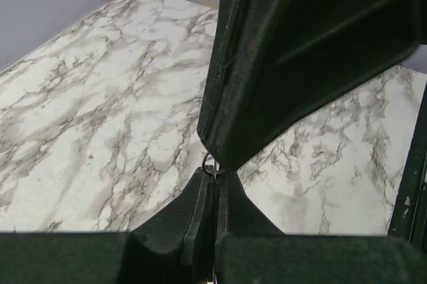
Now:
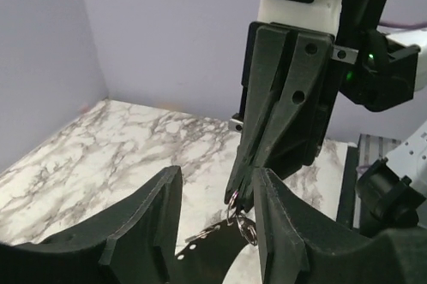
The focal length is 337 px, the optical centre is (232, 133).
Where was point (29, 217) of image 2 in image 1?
[43, 118]
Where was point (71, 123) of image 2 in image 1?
[95, 11]
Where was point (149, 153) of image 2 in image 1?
[183, 58]
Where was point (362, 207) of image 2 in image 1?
out of view
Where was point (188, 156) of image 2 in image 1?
hidden
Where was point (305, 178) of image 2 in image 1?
[370, 112]
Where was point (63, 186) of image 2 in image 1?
[82, 85]
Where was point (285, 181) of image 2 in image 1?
[344, 113]
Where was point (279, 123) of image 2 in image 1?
moved
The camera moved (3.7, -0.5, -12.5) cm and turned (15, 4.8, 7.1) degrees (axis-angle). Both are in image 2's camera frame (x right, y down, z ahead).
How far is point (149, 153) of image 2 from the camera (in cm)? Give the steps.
In image 1: (183, 58)
Lens distortion: small
With the camera's turn undone = (183, 58) rotated by (-15, -4.8, -7.1) degrees = (152, 155)
Parallax in x = 152 - 149 = 3 px, too small to triangulate
Estimated depth ≈ 78.4 cm
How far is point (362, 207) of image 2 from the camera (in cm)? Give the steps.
In image 1: out of view, so can't triangulate
Estimated depth ≈ 62.6 cm
